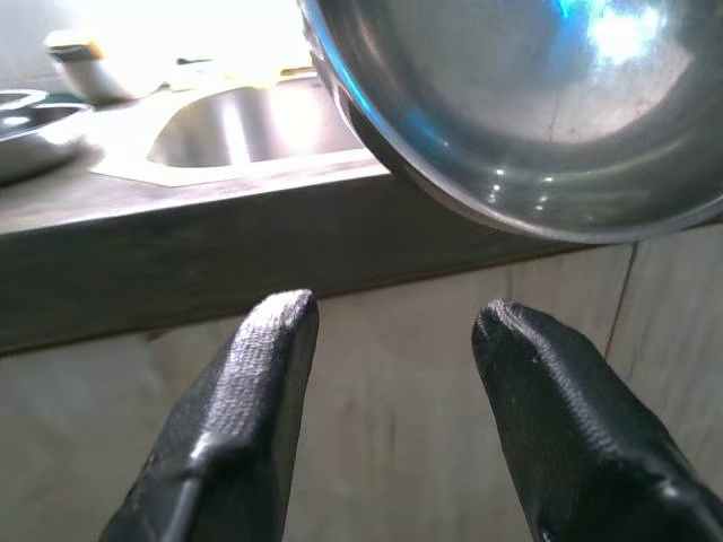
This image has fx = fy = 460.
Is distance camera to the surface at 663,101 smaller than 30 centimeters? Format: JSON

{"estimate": true}

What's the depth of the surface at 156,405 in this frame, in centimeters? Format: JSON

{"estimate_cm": 38.8}

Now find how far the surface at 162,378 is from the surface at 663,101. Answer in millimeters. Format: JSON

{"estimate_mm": 372}

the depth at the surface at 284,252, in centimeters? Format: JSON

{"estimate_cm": 31.2}

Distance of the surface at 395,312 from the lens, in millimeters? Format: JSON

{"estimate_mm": 380}

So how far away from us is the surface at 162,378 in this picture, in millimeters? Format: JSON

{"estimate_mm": 372}

